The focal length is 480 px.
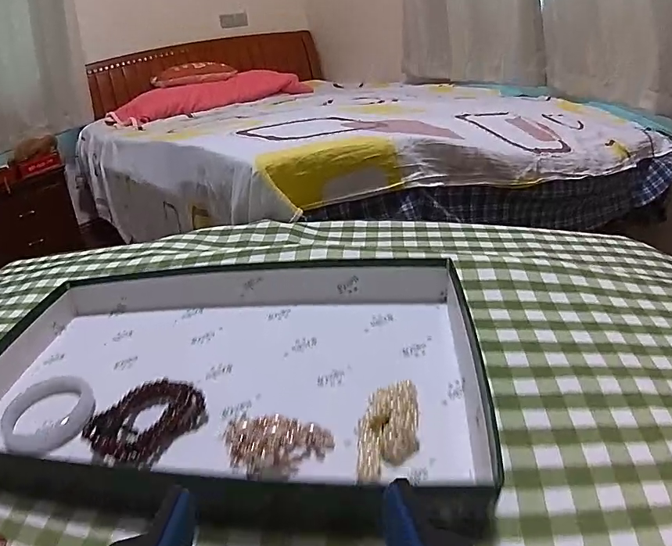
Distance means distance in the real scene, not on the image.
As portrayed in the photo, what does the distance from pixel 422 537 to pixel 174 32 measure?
9.418 feet

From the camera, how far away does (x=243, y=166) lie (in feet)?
2.051

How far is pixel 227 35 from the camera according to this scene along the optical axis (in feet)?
8.450

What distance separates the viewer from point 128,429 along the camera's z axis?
0.771 feet

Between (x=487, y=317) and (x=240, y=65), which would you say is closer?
(x=487, y=317)

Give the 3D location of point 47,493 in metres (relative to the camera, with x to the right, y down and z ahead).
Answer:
(-0.151, 0.110, 0.198)

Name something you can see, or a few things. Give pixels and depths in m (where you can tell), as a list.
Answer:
- tray (489, 437): 0.189 m
- white bangle (48, 423)
- checked bench (653, 468): 0.196 m

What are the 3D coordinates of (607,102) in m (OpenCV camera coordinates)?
(0.941, -0.643, 1.409)

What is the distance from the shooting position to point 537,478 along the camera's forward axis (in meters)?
0.201

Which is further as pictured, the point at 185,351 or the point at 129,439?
the point at 185,351

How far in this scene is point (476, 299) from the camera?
1.198ft

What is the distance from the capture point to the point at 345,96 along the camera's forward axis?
1.770 m

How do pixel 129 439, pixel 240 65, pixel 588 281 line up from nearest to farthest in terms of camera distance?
pixel 129 439, pixel 588 281, pixel 240 65

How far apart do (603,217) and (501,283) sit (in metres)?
0.954

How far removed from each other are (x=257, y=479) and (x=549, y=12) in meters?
1.905

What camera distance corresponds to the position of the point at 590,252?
1.640 ft

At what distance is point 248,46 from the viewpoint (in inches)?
102.84

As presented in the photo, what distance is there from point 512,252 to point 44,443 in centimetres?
47.0
